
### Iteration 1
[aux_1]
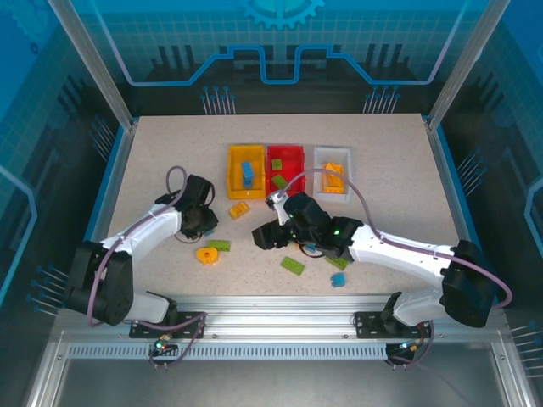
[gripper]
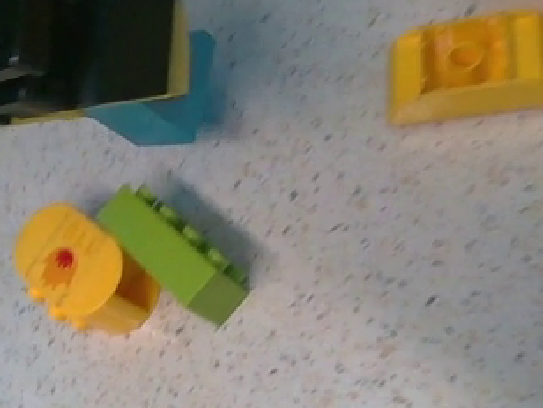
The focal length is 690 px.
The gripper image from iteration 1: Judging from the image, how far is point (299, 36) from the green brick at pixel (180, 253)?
Close to 0.124 metres.
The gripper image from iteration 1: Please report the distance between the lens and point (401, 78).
Point (401, 78) sits about 0.274 metres away.

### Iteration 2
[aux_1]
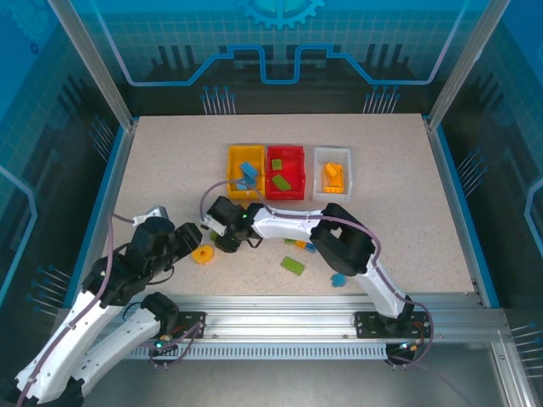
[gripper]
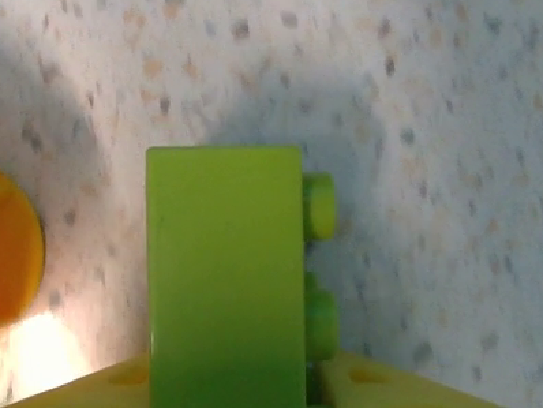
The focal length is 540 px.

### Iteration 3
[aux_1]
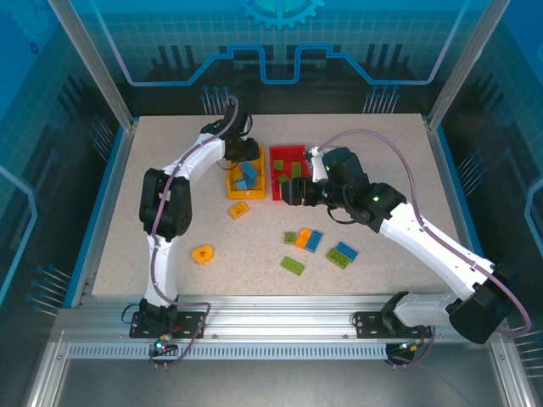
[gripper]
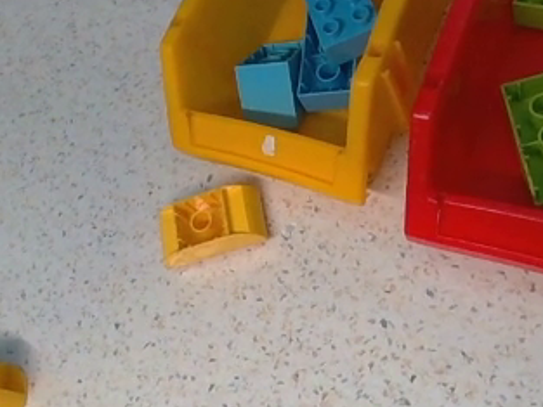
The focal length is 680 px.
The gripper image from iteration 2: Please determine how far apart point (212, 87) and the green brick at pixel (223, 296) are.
The distance is about 0.044 metres.
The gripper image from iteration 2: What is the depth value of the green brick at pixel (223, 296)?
Close to 0.069 metres.
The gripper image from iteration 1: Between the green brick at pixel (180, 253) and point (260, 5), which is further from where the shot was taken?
Point (260, 5) is more distant.
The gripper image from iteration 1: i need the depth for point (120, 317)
0.284 metres or so.
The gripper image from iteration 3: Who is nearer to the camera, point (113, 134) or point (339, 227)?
Going with point (339, 227).
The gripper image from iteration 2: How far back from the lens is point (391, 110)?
Roughly 0.097 metres.
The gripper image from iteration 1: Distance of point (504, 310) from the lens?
0.245 metres, roughly.
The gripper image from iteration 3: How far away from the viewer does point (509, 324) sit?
The depth is 0.330 metres.
